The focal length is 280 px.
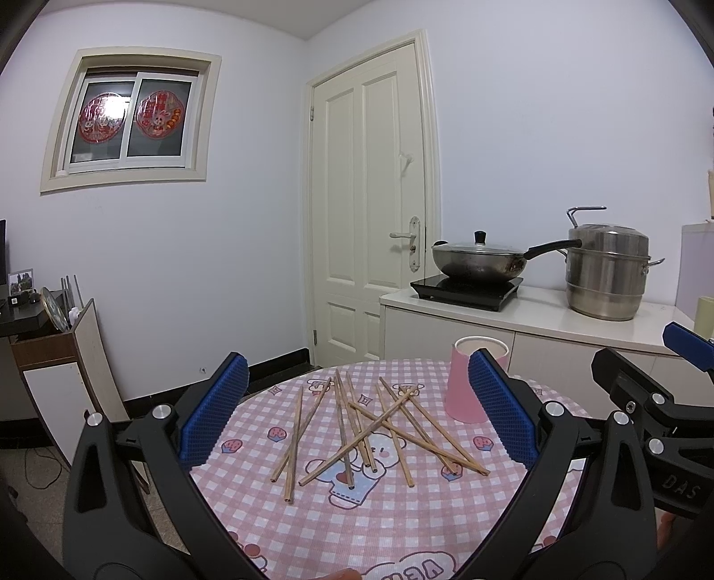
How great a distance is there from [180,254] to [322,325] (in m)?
1.00

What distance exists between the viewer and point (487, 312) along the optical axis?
2.089ft

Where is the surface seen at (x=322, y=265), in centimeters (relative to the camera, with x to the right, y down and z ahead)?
(-22.5, -6.4, 172.8)

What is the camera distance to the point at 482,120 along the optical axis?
0.94m

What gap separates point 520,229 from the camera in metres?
0.92

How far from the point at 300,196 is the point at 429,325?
53.91 inches

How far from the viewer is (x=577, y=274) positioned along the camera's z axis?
0.57 metres

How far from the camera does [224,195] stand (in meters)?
1.40

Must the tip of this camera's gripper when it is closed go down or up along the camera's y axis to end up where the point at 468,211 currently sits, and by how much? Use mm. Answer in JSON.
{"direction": "up", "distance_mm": 299}

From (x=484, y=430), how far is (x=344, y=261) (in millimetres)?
1342

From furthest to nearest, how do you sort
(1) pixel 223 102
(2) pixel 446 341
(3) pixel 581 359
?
(1) pixel 223 102 → (2) pixel 446 341 → (3) pixel 581 359

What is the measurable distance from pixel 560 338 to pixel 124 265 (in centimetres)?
173.0

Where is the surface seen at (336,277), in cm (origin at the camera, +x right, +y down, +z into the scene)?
(-13.2, 1.3, 165.6)

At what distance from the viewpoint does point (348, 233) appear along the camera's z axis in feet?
5.07

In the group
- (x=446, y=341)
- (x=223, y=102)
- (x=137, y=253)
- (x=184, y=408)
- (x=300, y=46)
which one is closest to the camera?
(x=184, y=408)

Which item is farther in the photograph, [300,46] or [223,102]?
[300,46]

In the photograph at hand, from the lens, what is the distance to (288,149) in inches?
65.05

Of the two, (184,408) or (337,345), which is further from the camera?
(337,345)

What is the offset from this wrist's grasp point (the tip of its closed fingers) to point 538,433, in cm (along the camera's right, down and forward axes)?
(5.3, 1.1, -7.3)

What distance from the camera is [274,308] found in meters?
1.73

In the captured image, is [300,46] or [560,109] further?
[300,46]

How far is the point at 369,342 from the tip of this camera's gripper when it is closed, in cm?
145.7

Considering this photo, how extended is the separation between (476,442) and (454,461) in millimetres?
49

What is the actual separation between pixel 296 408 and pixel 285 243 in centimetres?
146.4

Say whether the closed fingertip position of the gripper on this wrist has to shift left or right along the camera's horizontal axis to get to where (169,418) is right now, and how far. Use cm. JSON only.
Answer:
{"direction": "left", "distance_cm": 5.6}

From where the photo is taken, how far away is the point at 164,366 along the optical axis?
3.970 ft

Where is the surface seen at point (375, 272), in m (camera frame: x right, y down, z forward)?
(0.088, -0.014, 1.448)
